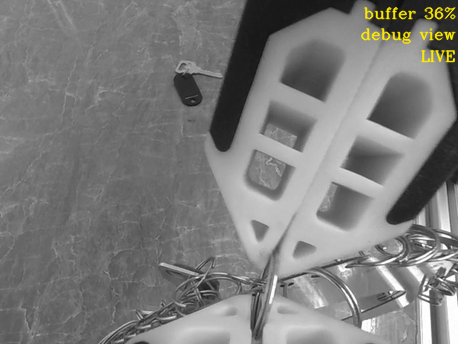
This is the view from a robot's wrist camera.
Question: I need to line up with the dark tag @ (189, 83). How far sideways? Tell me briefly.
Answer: About 7.3cm to the left.

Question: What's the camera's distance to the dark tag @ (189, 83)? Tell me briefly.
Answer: 34.2cm.

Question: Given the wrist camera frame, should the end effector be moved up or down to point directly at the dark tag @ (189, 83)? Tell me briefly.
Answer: That's a move up.

